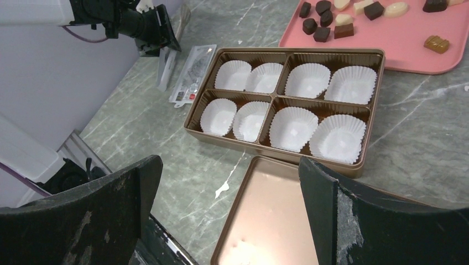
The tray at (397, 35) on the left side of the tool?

no

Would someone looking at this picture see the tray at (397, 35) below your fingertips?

No.

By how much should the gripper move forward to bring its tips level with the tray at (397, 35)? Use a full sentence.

The forward offset of the tray at (397, 35) from the gripper's fingertips along the tool axis is 0.326 m.

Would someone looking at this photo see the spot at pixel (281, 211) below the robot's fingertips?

Yes.

